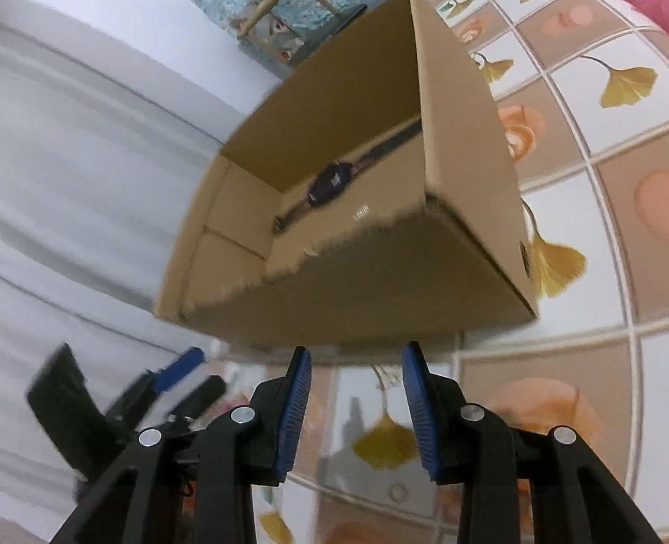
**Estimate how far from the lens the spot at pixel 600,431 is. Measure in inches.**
About 3.6 inches

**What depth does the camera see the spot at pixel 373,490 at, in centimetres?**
About 16.3 centimetres

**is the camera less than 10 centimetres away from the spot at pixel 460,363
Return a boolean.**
False

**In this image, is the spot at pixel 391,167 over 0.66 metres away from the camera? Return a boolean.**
False

